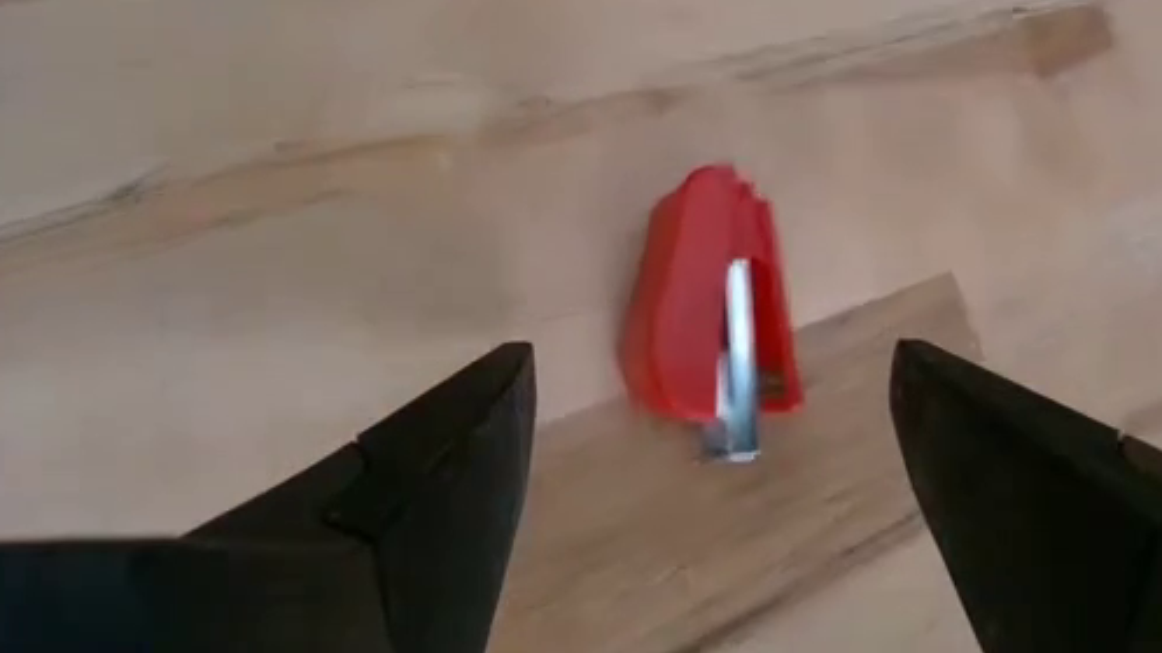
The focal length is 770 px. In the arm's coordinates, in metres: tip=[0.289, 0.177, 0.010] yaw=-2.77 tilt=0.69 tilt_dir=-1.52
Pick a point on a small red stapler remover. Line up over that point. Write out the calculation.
Small red stapler remover: pixel (705, 316)
Where the gripper would land: (714, 377)
Error right in the picture ≈ -0.001 m
Error up in the picture ≈ 0.009 m
Picture right, in the arm's axes = (cos(yaw), sin(yaw)) = (cos(-2.77), sin(-2.77)) = (-0.932, -0.363)
Picture up, in the arm's axes = (-sin(yaw), cos(yaw)) = (0.363, -0.932)
Move = error right × picture right + error up × picture up = -0.001 × (-0.932, -0.363) + 0.009 × (0.363, -0.932) = (0.004, -0.008) m
Goal = tip + move = (0.289, 0.177) + (0.004, -0.008) = (0.293, 0.169) m
Distance to move = √(0.004² + (-0.008)²) = 0.009 m
Lined up before moving (within 0.02 m)? 0.009 < 0.02, so yes
